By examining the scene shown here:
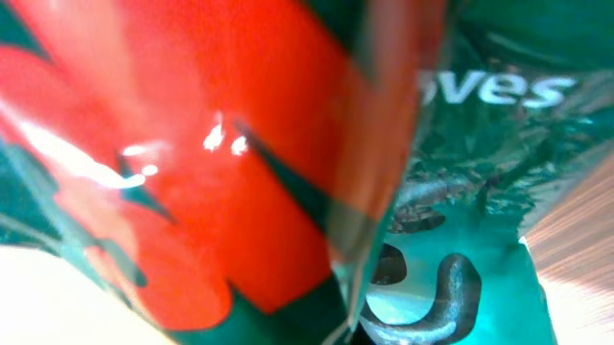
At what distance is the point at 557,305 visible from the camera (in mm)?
203

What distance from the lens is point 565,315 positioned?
0.20 metres

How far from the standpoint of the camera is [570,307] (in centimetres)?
19.9
